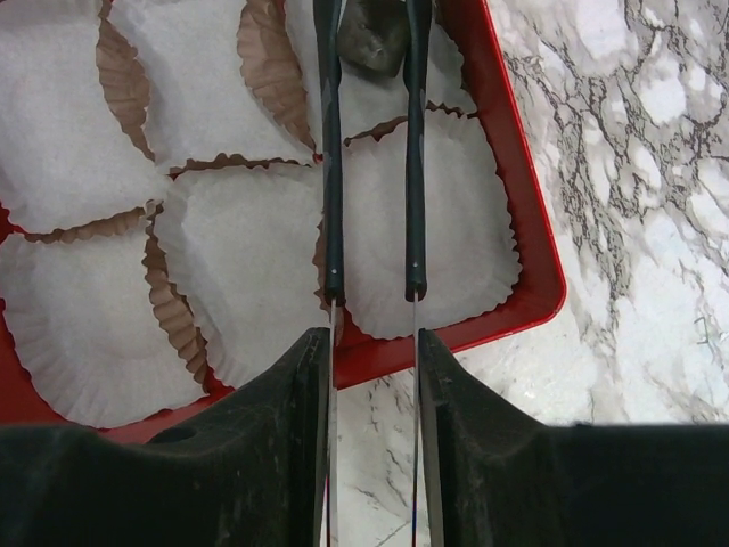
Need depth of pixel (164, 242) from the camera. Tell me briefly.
The image puts pixel (164, 242) at a depth of 7.8in.
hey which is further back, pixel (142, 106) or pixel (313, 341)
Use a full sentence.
In this photo, of pixel (142, 106) and pixel (313, 341), the more distant one is pixel (142, 106).
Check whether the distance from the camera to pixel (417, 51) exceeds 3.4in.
yes
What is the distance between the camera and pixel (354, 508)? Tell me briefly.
The camera is separated from pixel (354, 508) by 9.0in.
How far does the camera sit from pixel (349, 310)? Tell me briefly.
The distance from the camera to pixel (349, 310) is 8.3in.
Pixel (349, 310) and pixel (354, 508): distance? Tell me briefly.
From pixel (349, 310) to pixel (354, 508) it is 3.8in.
